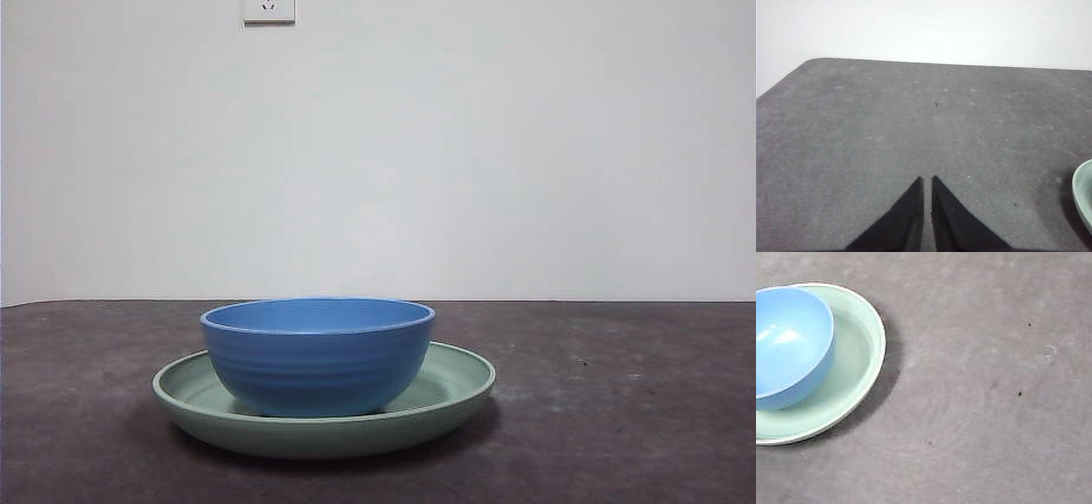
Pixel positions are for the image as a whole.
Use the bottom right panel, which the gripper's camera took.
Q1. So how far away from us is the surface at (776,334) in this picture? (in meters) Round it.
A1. It's about 0.53 meters away.

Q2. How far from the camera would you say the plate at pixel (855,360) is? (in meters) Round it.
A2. Looks like 0.51 meters.

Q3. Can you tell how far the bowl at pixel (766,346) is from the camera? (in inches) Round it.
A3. Depth: 21 inches.

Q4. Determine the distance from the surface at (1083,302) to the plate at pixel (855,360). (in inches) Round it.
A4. Somewhere around 9 inches.

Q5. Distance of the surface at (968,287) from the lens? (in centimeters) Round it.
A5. Maybe 56 centimeters.

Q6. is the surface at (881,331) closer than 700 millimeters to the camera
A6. yes

